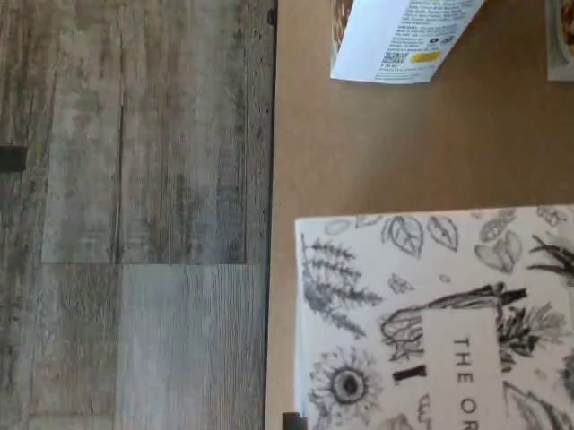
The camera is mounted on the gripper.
The distance between the camera and point 20,128 comes out to thirty-eight centimetres.
The segment joining point 207,159 and point 315,208 has a length of eleven centimetres.
Between point 326,143 and point 108,59, the distance is eighteen centimetres.
As the crow flies, point 20,128 to point 138,374 is nineteen centimetres.
The distance between the camera and point 207,159 comes out to thirty-eight centimetres.
